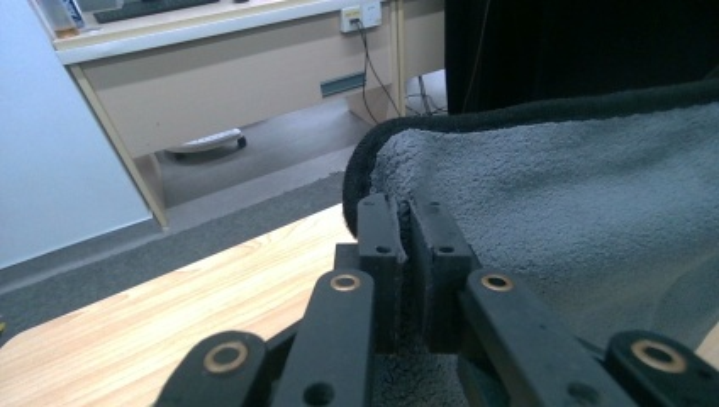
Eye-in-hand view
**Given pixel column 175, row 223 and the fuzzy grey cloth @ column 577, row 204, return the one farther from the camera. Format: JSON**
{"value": "pixel column 175, row 223"}

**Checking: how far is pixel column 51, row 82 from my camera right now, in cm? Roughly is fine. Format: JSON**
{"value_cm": 108}

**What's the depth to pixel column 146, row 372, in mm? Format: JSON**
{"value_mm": 359}

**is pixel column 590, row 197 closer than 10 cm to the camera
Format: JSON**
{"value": false}

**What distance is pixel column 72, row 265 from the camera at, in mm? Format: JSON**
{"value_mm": 1360}

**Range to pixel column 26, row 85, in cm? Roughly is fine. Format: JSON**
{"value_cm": 106}

